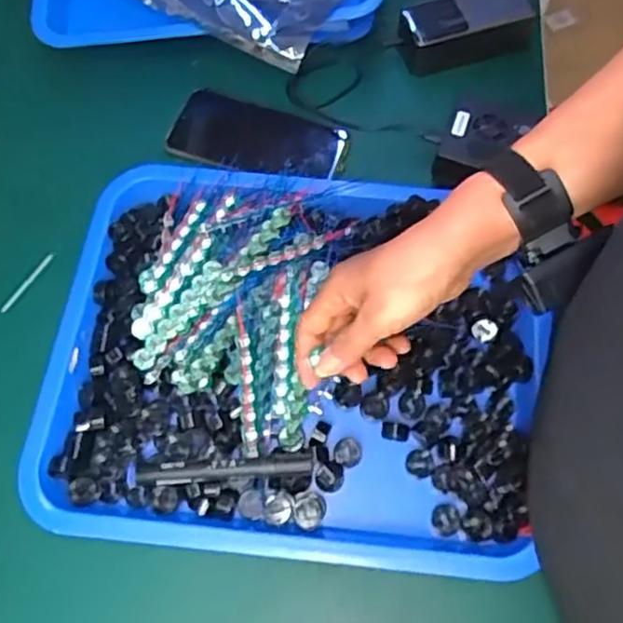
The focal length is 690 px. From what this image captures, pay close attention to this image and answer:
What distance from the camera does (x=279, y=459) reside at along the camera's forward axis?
51.0 centimetres

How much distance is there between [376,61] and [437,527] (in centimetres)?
45.2

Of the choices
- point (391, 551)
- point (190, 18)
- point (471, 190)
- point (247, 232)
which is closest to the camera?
point (471, 190)

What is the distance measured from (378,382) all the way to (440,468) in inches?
3.08

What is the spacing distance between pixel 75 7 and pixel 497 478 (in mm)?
546

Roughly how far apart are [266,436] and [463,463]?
14.8cm

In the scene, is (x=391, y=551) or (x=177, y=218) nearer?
(x=391, y=551)

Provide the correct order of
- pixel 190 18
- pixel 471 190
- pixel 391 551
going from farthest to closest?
pixel 190 18 → pixel 391 551 → pixel 471 190

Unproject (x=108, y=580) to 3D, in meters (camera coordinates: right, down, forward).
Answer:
(-0.175, 0.230, 0.640)

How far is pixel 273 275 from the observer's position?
0.559 meters

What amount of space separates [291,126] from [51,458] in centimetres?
36.0

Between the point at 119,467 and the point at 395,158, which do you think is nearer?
the point at 119,467

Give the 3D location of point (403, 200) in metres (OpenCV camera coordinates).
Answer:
(0.081, -0.097, 0.595)

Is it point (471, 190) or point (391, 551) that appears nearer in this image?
point (471, 190)

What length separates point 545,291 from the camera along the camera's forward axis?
1.379 ft

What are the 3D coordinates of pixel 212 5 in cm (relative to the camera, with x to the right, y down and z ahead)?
(-8.9, -27.7, 60.4)

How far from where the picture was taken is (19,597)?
0.615 m

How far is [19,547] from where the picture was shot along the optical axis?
645 mm

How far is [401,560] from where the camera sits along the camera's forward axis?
493mm

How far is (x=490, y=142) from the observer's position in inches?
23.37

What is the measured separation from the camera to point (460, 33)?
642 millimetres

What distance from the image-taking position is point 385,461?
539 mm

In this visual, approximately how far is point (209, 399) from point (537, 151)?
1.024 feet
